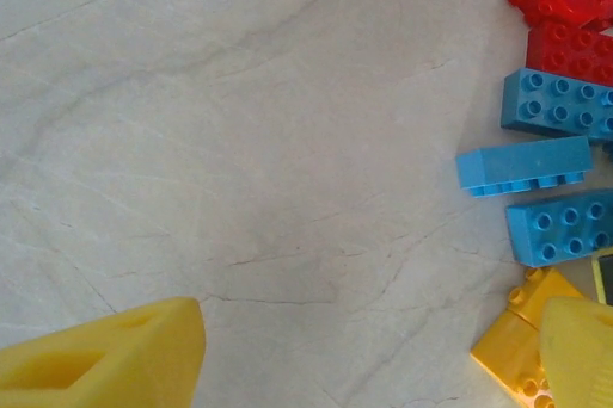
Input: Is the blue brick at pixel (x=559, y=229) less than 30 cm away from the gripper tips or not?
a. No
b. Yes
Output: b.
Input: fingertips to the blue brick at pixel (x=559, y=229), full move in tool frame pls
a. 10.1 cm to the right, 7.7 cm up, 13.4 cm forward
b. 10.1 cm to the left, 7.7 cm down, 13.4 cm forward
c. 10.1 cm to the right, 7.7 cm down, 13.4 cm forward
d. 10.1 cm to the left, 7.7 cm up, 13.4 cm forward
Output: c.
